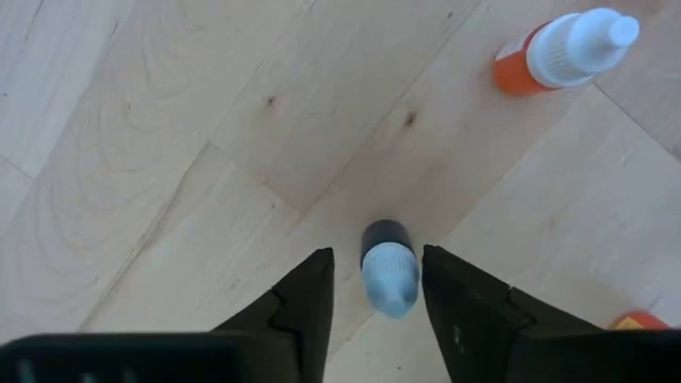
Q1. Looking at the picture, what's the actual width of the white cap @ (x=388, y=264)? Report lengths in centimetres.
A1. 1.5

